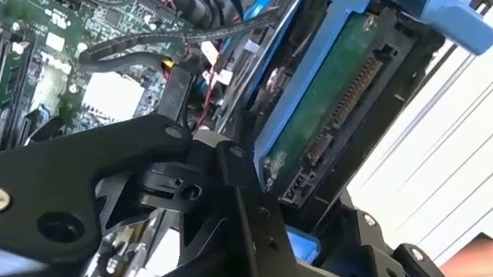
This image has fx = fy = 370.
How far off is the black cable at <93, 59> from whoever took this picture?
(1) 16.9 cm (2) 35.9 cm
1
